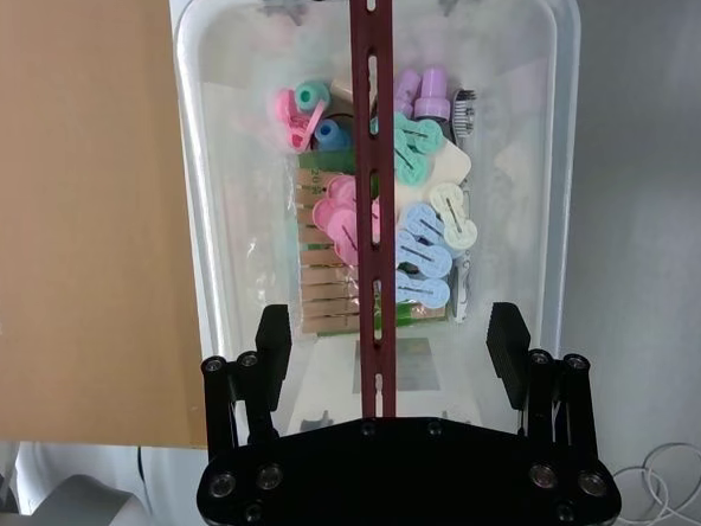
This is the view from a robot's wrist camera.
(1) Need depth of the basket located at (206, 165) from the camera. I need it in mm.
Solution: 270 millimeters.
(2) Tell me: the spot at pixel (451, 446) or the spot at pixel (596, 218), which is nearer the camera?
Solution: The spot at pixel (451, 446).
(3) For the log: distance between the basket located at (206, 165) and the spot at pixel (422, 90), in mm?
Solution: 182 millimeters.
(4) I'd like the distance from the camera to the spot at pixel (635, 194). I need it in mm.
Solution: 405 millimeters.
(5) Checking: how far is the spot at pixel (669, 299) from my camera right now, in mm?
Solution: 439 millimeters.
(6) The spot at pixel (134, 12) is how far from the camera, in mm?
Solution: 401 millimeters.
(7) I need to know if the spot at pixel (65, 283) is closer than 630 millimeters to the camera. Write 1 for yes and 0 for no.
Solution: 1
